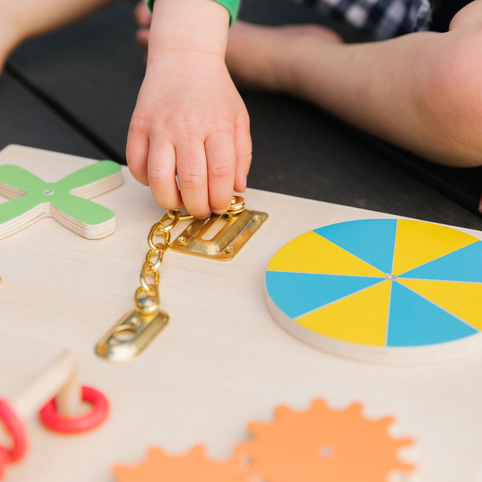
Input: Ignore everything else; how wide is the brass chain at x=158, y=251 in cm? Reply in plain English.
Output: Around 0.8 centimeters across.
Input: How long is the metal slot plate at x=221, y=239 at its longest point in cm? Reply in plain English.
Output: Estimated 4.6 centimeters.
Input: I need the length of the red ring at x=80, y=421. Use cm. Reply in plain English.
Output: Maybe 2.4 centimeters.
